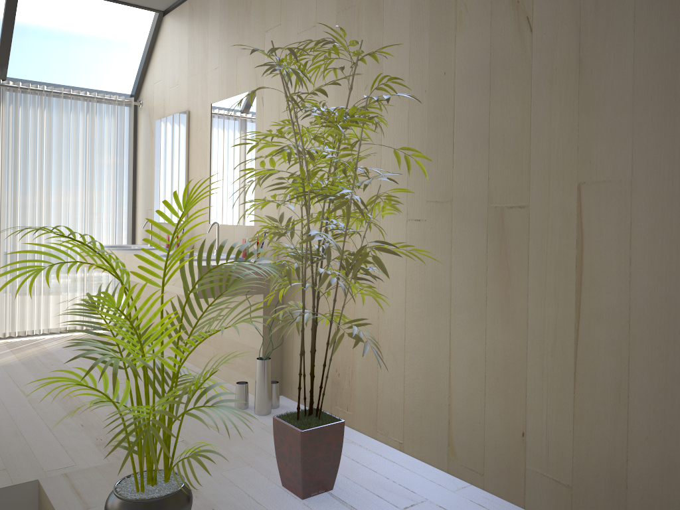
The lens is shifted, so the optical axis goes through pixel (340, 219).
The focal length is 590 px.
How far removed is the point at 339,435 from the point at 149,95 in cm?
394

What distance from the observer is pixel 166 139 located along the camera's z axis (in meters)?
4.83

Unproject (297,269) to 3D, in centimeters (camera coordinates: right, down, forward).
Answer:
(-16, 18, 216)

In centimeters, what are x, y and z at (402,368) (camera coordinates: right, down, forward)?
(28, 66, 263)

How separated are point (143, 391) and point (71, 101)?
9.24 feet

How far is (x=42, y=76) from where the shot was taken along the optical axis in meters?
14.0

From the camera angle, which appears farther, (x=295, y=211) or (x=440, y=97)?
(x=295, y=211)

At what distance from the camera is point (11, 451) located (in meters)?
2.56

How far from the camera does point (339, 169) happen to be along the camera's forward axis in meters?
2.19

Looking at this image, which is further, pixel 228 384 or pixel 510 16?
pixel 228 384

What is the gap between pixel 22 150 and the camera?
483cm

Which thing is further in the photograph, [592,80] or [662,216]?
[592,80]

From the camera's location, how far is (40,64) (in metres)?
14.0

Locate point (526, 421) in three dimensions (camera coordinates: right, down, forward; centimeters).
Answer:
(67, 73, 212)

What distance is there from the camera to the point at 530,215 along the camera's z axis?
6.94ft

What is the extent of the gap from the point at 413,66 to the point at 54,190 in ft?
12.0

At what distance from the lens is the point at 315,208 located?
3.17 metres

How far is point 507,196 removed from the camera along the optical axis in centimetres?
219

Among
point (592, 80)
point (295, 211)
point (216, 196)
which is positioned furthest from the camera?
point (216, 196)

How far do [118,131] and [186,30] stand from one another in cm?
127

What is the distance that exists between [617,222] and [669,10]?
65 centimetres

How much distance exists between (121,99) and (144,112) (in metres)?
0.22

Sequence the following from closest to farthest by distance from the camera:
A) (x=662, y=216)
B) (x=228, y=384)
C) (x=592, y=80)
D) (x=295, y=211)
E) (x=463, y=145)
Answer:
1. (x=662, y=216)
2. (x=592, y=80)
3. (x=463, y=145)
4. (x=295, y=211)
5. (x=228, y=384)
